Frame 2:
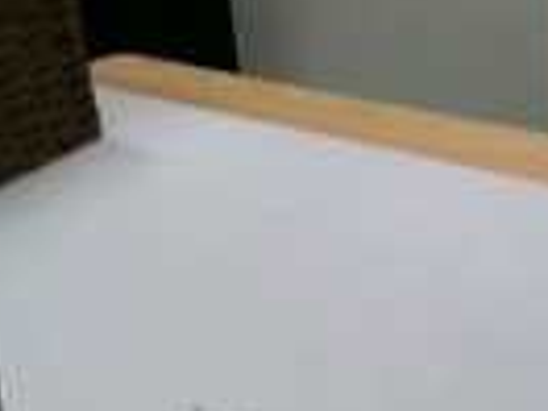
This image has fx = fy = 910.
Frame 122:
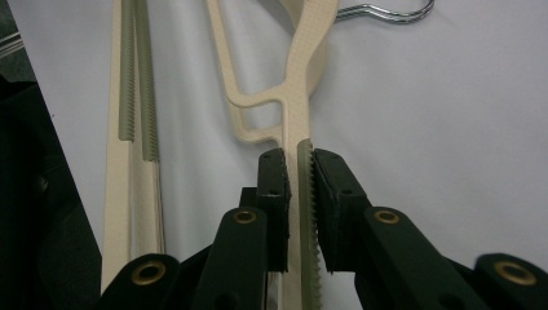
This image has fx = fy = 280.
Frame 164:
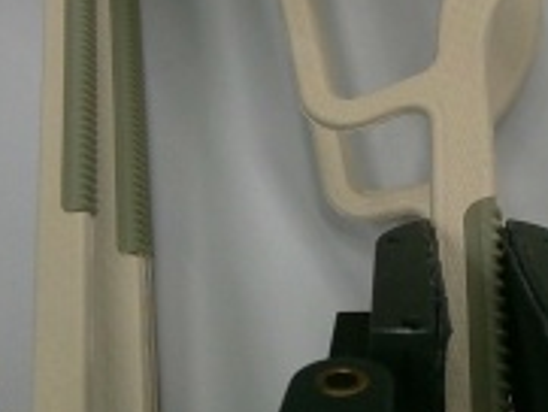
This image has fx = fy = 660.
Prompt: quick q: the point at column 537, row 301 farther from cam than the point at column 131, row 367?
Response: No.

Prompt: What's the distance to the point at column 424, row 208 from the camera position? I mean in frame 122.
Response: 5.5 inches.

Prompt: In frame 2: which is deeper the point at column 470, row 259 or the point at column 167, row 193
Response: The point at column 167, row 193.

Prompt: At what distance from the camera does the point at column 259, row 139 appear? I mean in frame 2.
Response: 23.0 inches.

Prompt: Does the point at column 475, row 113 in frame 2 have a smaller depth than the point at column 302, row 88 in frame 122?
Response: No.

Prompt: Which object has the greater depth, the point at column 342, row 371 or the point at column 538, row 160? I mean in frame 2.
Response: The point at column 538, row 160.

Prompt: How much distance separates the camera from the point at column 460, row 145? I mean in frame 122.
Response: 6.0 inches.

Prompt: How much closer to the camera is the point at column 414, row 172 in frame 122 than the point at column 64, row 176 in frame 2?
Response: 16.8 inches.

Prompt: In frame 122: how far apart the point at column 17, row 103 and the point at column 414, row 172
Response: 15.0 inches.

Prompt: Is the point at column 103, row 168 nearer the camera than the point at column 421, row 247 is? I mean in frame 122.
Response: No.

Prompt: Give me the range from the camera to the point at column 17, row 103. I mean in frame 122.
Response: 11.6 inches.

